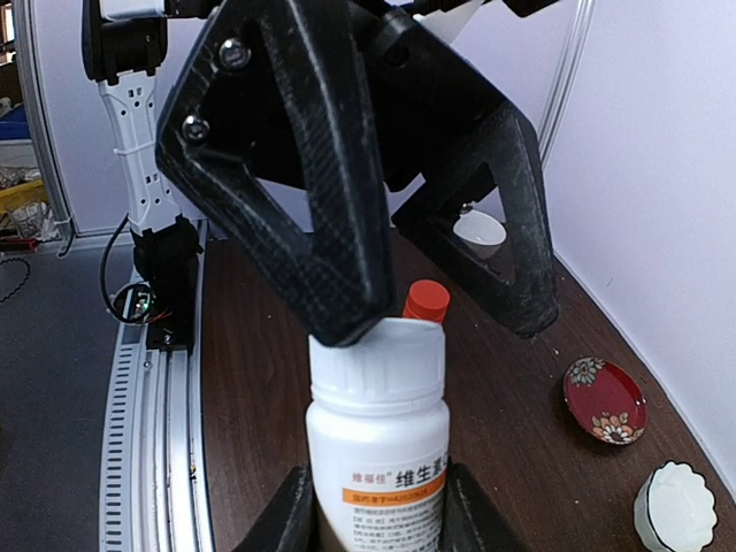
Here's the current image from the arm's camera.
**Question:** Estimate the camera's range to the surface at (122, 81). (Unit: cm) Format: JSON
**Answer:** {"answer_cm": 32}

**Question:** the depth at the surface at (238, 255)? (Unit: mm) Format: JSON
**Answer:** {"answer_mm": 647}

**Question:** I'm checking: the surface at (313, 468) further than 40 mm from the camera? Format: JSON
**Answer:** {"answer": true}

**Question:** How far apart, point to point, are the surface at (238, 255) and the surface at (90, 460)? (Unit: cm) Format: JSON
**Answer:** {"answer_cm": 41}

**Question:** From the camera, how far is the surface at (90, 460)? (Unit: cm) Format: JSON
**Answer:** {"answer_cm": 33}

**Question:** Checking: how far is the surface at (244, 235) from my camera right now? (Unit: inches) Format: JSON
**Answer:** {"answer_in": 3}

